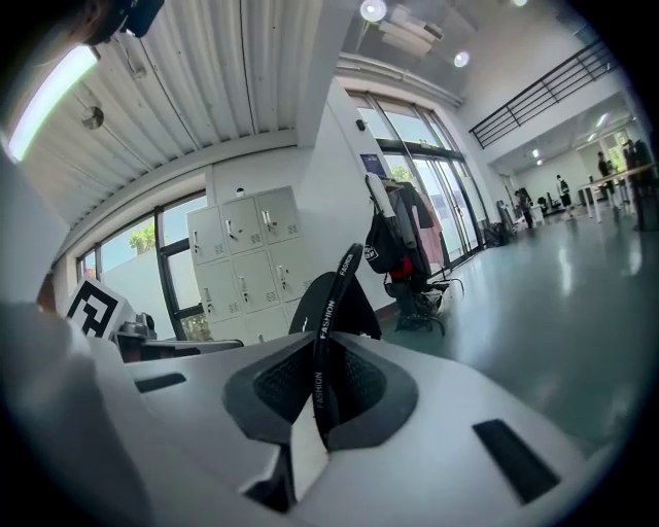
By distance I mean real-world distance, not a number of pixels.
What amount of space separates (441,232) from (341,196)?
6.988 ft

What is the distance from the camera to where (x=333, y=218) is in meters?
1.74

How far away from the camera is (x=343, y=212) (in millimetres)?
1781

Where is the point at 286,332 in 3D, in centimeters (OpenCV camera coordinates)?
(-29.4, 54.7, 107.4)

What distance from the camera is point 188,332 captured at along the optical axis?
148.8cm

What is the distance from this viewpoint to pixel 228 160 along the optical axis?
1.52 metres

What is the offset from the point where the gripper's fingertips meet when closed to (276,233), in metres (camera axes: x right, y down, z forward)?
(-0.370, -0.251, 1.030)

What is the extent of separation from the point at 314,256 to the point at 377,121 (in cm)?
323.1

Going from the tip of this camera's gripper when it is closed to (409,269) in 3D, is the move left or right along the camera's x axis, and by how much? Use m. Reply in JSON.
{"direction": "right", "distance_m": 0.643}

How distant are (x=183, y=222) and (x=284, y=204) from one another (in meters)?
1.61

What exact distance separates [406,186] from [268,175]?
1.48m

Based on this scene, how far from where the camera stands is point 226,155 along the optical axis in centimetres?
145.2

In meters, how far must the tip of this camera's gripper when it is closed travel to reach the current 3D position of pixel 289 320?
1.09

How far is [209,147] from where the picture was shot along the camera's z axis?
1.36 meters

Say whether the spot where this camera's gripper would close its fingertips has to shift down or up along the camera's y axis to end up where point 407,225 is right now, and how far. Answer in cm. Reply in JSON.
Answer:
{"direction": "up", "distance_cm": 35.3}

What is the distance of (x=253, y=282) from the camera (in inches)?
41.70

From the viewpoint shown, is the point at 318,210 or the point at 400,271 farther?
the point at 318,210

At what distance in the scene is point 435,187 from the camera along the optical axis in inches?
105.98

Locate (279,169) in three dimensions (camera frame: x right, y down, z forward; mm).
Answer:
(-554, -1068, 1657)

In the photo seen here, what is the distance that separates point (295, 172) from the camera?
5.564 feet

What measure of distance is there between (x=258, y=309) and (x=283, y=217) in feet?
2.34

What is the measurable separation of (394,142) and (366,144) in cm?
102.6

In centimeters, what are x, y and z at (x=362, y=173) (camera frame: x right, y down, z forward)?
(48.6, -114.2, 188.9)

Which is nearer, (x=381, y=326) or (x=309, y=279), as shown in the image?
(x=309, y=279)

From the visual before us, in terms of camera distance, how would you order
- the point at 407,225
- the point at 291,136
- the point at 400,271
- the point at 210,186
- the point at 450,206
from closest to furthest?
1. the point at 400,271
2. the point at 407,225
3. the point at 210,186
4. the point at 291,136
5. the point at 450,206

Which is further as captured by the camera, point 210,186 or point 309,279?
point 210,186

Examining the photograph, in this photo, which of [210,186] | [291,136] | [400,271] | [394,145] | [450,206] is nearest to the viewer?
[400,271]
